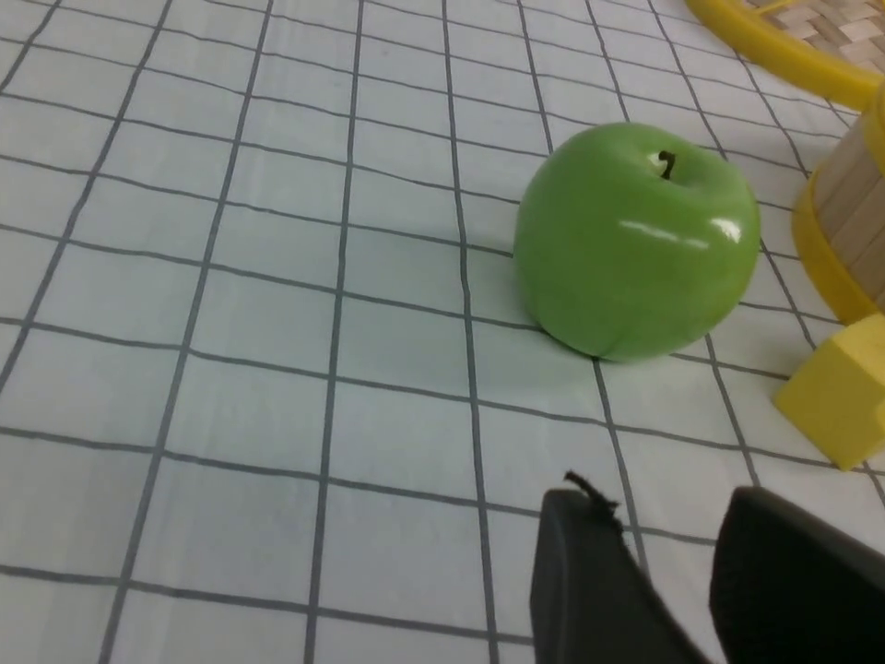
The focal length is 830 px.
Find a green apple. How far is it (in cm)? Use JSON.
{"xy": [638, 213], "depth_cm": 25.9}
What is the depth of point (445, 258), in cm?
32.0
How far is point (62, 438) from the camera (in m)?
0.23
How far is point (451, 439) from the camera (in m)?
0.26
